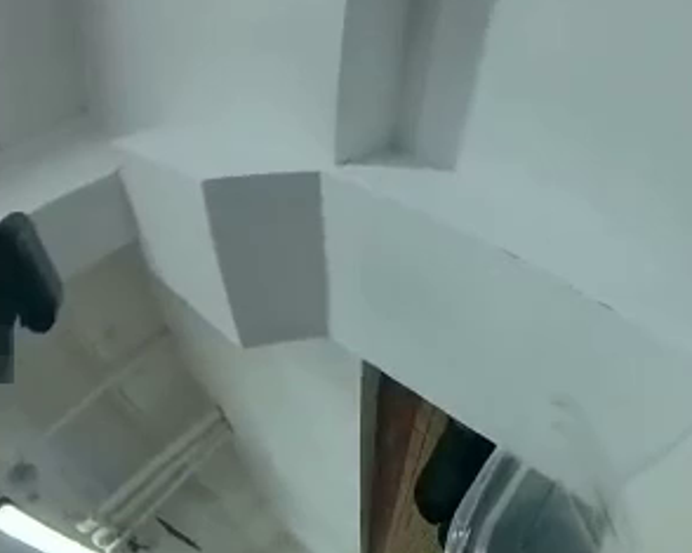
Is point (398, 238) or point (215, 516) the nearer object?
point (398, 238)

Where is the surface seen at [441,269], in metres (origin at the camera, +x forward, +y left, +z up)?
(0.550, -0.144, 0.015)

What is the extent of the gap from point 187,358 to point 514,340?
2.484 metres

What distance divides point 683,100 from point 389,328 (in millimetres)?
619

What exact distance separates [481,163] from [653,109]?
0.293m

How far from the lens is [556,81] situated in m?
0.474

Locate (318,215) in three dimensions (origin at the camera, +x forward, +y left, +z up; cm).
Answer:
(70.2, 5.1, 11.3)

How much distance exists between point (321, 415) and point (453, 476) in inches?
24.56

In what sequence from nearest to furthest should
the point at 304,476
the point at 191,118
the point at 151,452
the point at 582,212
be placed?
the point at 582,212 < the point at 191,118 < the point at 304,476 < the point at 151,452

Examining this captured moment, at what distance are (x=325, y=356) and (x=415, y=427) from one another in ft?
1.364

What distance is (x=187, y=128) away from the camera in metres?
0.910

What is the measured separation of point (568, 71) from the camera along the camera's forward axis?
45.5 cm

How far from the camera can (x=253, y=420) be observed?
203.0 cm

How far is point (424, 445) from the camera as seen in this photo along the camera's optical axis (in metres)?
1.169

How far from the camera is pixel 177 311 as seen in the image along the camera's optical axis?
207.0 centimetres

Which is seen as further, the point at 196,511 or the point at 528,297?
the point at 196,511

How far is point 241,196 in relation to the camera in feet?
2.192

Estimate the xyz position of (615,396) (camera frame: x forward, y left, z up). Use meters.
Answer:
(0.391, -0.381, -0.154)

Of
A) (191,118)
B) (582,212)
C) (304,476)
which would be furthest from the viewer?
(304,476)

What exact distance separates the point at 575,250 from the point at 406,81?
43.9cm

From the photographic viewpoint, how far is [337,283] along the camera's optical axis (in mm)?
762

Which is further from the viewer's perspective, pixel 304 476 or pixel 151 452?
pixel 151 452

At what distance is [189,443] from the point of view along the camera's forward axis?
2508 millimetres
